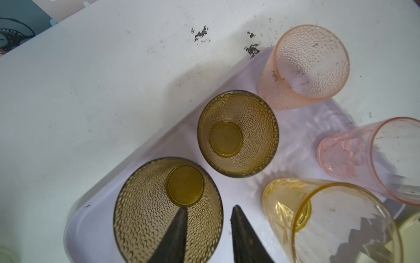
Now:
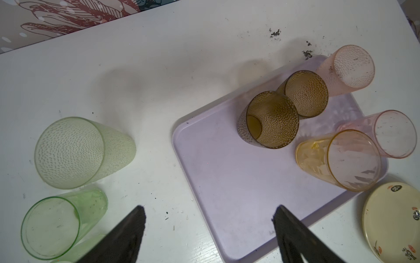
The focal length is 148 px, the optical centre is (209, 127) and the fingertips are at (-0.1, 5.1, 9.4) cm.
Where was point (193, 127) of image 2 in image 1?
[99, 209]
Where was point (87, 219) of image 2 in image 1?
out of view
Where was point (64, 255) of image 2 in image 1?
out of view
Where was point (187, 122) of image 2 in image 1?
[87, 205]
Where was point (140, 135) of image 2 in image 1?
[22, 243]
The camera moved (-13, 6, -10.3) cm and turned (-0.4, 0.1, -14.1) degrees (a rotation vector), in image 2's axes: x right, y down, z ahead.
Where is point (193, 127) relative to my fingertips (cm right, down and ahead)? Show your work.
Match in image 1: (99, 209)
Lens distortion: small
Without the rotation = (99, 209) rotated by (0.4, -0.1, 14.1) degrees = (82, 179)
Disparity in x = 82 − 193 = -111 px
Pixels from centre = 82 − 209 = -127 px
Depth = (focal length × move right − pixels from centre × move ahead) / disparity = (148 × (-13) − (-127) × (-10.3)) / (-111) = (-1924 − 1308.1) / (-111) = -3232.1 / (-111) = 29.1 cm
Right of the camera ≈ -3.0 cm
Down from the camera ≈ -0.1 cm
From the fingertips = (right, down, depth) − fingertips = (-3.0, -0.1, 29.1) − (-0.1, 5.1, 9.4) = (-2.9, -5.2, 19.7) cm
Would closing now pinch that exact spot? no
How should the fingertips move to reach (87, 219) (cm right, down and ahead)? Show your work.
Match in image 1: out of view, so can't triangulate
Estimated depth ≈ 21.5 cm
Right of the camera ≈ -17.7 cm
Down from the camera ≈ 12.5 cm
From the fingertips = (right, down, depth) − fingertips = (-17.7, 12.5, 21.5) − (-0.1, 5.1, 9.4) = (-17.6, 7.4, 12.1) cm
Would closing now pinch that exact spot? no
